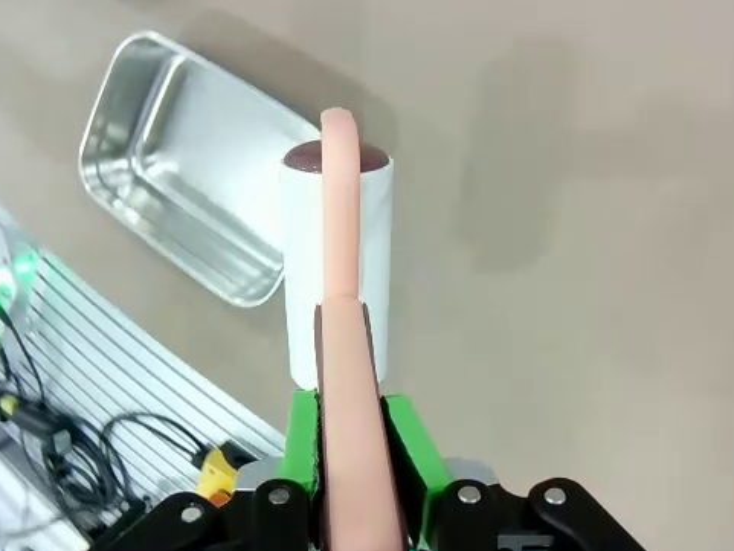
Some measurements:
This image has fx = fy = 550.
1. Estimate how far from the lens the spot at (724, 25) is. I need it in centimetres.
The depth is 26.8 cm.
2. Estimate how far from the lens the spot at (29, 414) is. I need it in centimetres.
The depth is 74.0 cm.
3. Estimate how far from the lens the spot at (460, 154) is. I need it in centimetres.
The depth is 34.3 cm.
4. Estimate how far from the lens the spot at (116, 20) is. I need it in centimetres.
The depth is 38.9 cm.
